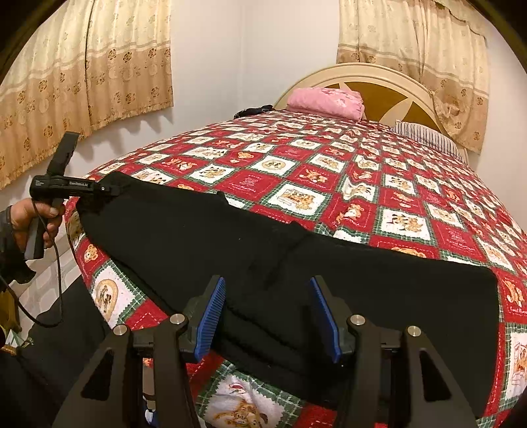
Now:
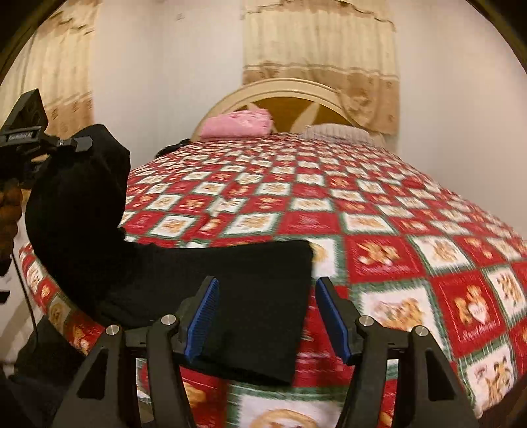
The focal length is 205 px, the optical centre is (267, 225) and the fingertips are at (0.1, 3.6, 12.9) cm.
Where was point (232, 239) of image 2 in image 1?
[394, 241]
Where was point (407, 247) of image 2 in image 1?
[525, 290]
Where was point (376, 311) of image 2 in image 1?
out of view
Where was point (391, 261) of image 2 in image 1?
[521, 303]
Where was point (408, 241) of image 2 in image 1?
[524, 285]
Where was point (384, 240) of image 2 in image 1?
[512, 279]
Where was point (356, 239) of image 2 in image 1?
[499, 274]
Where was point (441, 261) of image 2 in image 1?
out of view
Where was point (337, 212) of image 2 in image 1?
[470, 233]
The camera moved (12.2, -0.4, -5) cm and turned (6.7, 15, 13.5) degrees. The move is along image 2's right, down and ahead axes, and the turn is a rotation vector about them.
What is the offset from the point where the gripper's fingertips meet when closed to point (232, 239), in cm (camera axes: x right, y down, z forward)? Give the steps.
In image 1: (394, 241)
Lens distortion: too large to triangulate
Depth by eye ~ 26.0 cm
Right of the camera = (x - centre x) * depth / focal length = (232 - 267) * 26.0 / 205 = -4.4 cm
Down from the camera = (y - centre y) * depth / focal length = (239 - 225) * 26.0 / 205 = 1.8 cm
Offset = (right, down, depth) - fingertips = (-4.4, 1.8, 26.0) - (0.1, 3.6, 12.9) = (-4.5, -1.8, 13.1) cm
If I closed now, would that point be between the fingertips? no
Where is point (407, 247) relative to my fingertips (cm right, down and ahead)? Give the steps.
In image 1: (525, 290)
Lens distortion: too large to triangulate
Depth by eye ~ 20.3 cm
Right of the camera ~ 16.9 cm
Down from the camera ~ 2.5 cm
Offset = (right, down, depth) - fingertips = (16.9, 2.5, 20.3) - (0.1, 3.6, 12.9) = (16.8, -1.1, 7.4) cm
If I closed now, would that point be between the fingertips? no
